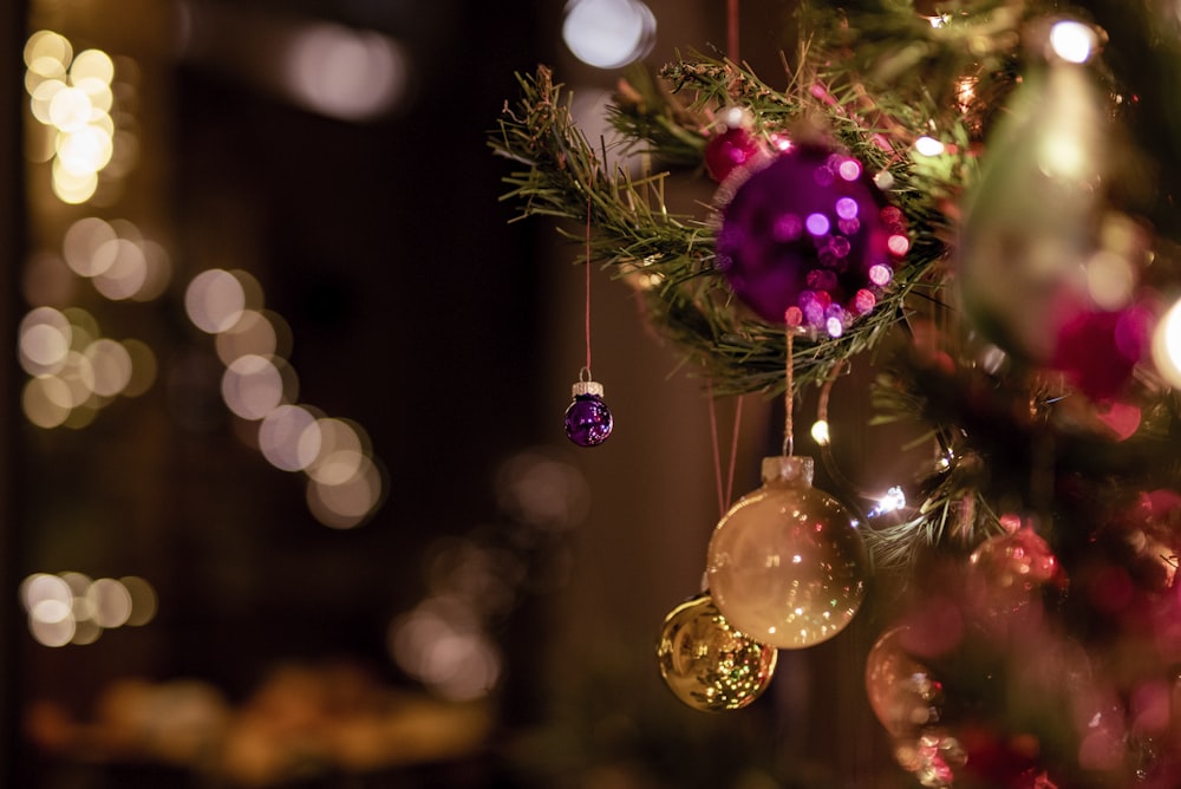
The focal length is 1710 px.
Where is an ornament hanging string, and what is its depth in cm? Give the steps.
Position in the image: (587, 284)
Opposite edges: (587, 189), (589, 376)
Size in the image = sqrt((589 - 587)^2 + (376 - 189)^2) = 187 px
Actual size: about 7.1 cm
Distance from the camera = focal length * actual size / size in the image = 1710 * 7.1 / 187 = 64.9 cm
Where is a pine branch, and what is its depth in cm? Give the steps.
Position in the image: (692, 239)
Opposite edges: (501, 122), (905, 299)
Size in the image = sqrt((905 - 501)^2 + (299 - 122)^2) = 441 px
Actual size: about 17.8 cm
Distance from the camera = focal length * actual size / size in the image = 1710 * 17.8 / 441 = 69.0 cm
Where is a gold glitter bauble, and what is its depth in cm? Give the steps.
Position in the image: (711, 658)
Opposite edges: (665, 620), (758, 696)
Size in the image = sqrt((758 - 665)^2 + (696 - 620)^2) = 120 px
Actual size: about 4.8 cm
Distance from the camera = focal length * actual size / size in the image = 1710 * 4.8 / 120 = 68.4 cm
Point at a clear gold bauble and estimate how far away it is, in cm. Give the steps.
Position in the image: (787, 560)
Opposite edges: (780, 456), (794, 647)
Size in the image = sqrt((794 - 780)^2 + (647 - 456)^2) = 192 px
Actual size: about 6.9 cm
Distance from the camera = focal length * actual size / size in the image = 1710 * 6.9 / 192 = 61.5 cm
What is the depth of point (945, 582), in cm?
50.1
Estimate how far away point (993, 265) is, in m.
0.501
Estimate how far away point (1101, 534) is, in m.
0.568
